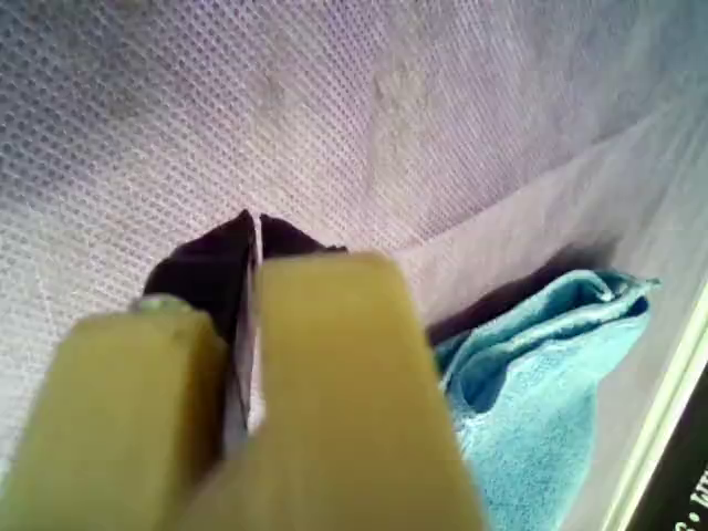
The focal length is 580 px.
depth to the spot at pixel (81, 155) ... 8.8 centimeters
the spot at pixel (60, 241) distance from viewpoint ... 9.2 centimeters
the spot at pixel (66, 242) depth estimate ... 9.3 centimeters
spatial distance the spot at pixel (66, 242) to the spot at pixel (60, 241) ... 0.1 centimeters
